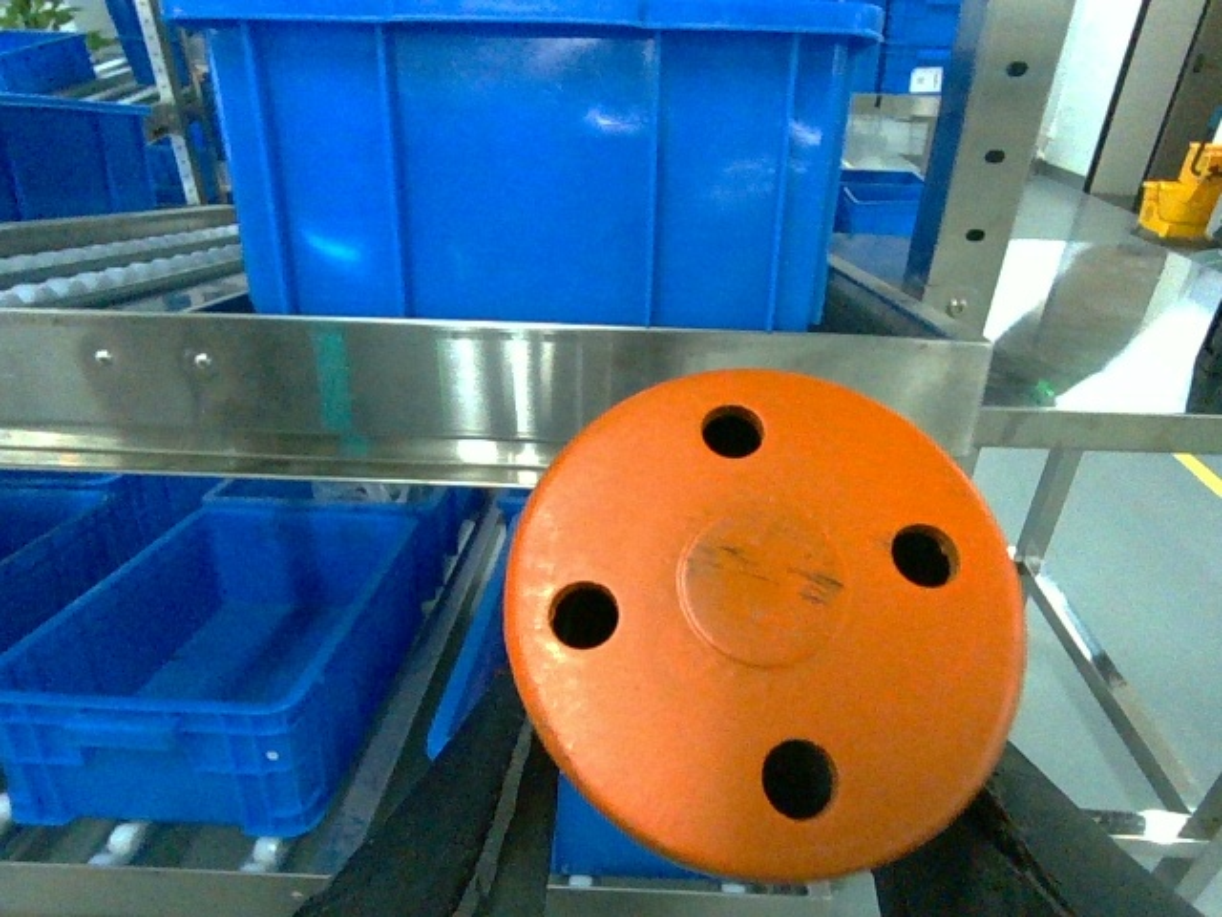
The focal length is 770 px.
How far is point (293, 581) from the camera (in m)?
1.10
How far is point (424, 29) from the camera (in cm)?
35.8
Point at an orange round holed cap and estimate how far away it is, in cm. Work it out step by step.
Position in the image: (766, 602)
Opposite edges: (765, 371), (765, 879)
Size in pixels = 879 - 371 = 508 px
Physical size: about 4.5 cm
Distance from the camera = focal length * physical size / size in pixels = 770 * 4.5 / 508 = 6.8 cm
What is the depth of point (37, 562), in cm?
95.0
